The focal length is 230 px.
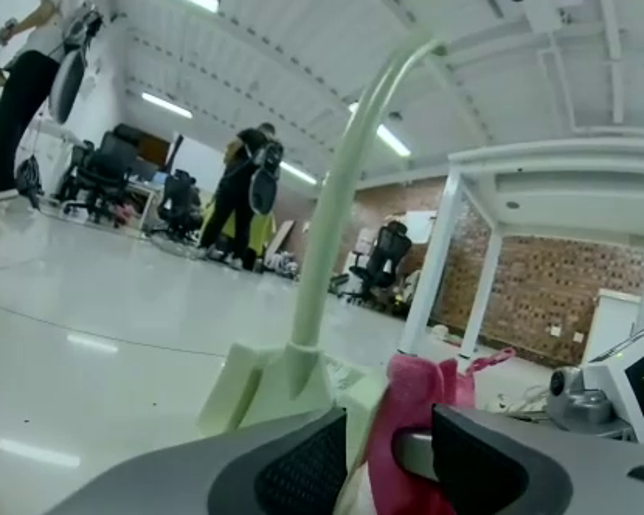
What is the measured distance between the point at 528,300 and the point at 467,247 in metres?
1.091

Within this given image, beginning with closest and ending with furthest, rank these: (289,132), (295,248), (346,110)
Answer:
(346,110) → (289,132) → (295,248)

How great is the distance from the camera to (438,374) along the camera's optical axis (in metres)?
0.118

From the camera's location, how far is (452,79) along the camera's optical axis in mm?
2222

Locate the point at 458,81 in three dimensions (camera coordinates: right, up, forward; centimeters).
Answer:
(147.3, 221.6, 224.7)

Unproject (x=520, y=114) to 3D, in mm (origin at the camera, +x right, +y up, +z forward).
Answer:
(2291, 1934, 2088)

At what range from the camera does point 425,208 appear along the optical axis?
11.702 feet

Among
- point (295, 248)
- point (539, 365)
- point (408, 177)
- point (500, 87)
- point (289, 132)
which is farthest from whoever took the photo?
point (295, 248)

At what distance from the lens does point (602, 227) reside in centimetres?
48.3

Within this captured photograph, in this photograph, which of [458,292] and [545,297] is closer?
[545,297]

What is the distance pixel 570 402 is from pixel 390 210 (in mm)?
4413

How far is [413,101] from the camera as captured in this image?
2.908 m

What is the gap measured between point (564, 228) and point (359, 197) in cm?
470.6

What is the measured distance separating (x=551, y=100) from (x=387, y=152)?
3.022m

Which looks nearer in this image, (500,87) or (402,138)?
(500,87)

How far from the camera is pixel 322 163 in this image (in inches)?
232.44

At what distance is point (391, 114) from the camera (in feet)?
9.495

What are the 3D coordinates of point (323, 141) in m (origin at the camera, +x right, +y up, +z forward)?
(-0.043, 2.448, 4.928)

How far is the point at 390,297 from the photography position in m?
2.962

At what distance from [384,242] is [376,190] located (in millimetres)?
2441

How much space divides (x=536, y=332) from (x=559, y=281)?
62.4 centimetres

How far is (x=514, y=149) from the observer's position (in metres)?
0.564

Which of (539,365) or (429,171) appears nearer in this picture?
(539,365)
